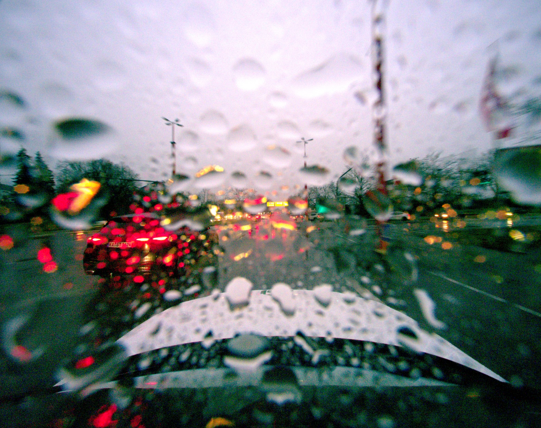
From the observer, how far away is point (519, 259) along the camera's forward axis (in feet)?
20.2

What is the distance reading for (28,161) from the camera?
5497 cm

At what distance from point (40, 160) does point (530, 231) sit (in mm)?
92571

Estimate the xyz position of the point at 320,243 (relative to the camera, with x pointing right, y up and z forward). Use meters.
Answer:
(2.44, -1.60, 10.78)

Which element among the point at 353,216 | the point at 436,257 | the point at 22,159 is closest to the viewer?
the point at 436,257

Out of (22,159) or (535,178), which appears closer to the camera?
(535,178)

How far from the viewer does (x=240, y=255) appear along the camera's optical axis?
7.40m

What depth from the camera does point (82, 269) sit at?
3494 mm

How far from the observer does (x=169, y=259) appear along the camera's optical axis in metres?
4.40

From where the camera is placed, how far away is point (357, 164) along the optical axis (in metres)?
18.1

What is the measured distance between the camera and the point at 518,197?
173ft

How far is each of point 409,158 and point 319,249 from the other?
6716mm

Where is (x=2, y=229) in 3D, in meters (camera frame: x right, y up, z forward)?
(-37.92, -2.24, 28.24)

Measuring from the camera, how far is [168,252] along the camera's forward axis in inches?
176

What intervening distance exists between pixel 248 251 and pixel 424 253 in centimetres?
664

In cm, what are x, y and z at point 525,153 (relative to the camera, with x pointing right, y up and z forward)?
(1258, 293, 1015)

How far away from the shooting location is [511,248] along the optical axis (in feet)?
24.8

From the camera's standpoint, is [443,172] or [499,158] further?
[443,172]

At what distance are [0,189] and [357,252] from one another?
7308 centimetres

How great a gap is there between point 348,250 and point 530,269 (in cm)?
452

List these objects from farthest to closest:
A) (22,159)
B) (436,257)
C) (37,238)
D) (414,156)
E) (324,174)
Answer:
(22,159) → (324,174) → (414,156) → (436,257) → (37,238)

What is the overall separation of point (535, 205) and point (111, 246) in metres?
85.7

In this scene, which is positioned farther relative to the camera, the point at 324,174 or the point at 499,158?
the point at 324,174
